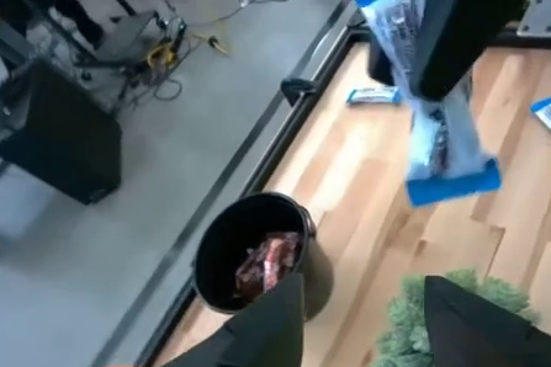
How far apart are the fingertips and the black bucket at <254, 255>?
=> Close to 15.7 inches.
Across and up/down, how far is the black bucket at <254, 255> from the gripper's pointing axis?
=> It's 4.1 inches to the left and 6.0 inches down.
